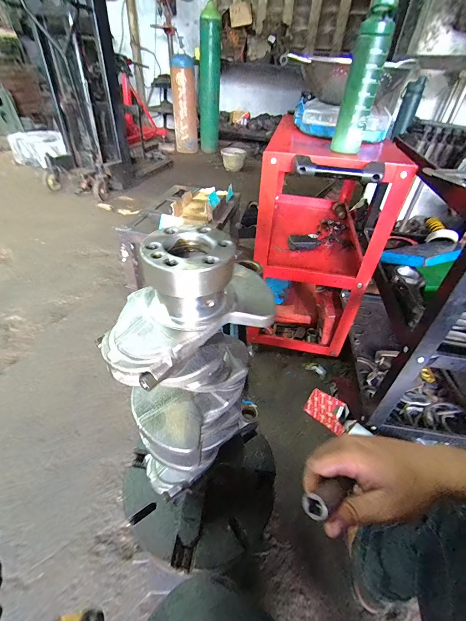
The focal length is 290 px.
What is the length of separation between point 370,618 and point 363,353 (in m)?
0.703

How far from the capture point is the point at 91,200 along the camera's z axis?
7.064 feet

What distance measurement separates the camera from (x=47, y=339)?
112.6 cm

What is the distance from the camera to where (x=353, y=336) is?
1.122 meters

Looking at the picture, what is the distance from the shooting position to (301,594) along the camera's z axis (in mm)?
615

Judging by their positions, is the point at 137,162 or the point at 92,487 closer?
the point at 92,487

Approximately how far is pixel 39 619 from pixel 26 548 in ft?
0.470

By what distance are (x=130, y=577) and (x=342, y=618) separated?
1.492 ft

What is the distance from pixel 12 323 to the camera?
1174 millimetres

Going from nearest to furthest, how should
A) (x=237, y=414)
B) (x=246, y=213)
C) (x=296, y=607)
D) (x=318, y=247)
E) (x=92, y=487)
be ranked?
1. (x=237, y=414)
2. (x=296, y=607)
3. (x=92, y=487)
4. (x=318, y=247)
5. (x=246, y=213)

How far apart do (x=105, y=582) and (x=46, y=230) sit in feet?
5.949

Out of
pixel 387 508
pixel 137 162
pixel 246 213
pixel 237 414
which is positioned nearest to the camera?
pixel 387 508

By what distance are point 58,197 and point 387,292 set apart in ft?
7.737

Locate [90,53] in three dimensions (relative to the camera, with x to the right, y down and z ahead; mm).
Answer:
(-934, -1688, 1891)

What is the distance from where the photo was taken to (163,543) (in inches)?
19.58

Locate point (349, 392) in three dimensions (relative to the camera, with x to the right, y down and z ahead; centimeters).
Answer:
(39.1, 27.5, 96.9)

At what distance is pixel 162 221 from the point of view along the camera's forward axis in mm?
1285

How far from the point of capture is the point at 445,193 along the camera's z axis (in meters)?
0.584

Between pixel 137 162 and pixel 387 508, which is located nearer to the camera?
pixel 387 508

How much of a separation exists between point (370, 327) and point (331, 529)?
106.1 centimetres

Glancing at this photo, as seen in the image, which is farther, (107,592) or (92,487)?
(92,487)

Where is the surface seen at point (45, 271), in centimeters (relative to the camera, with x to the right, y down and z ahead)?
(-95.5, -19.8, 146.8)

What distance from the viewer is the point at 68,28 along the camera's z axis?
182.5cm
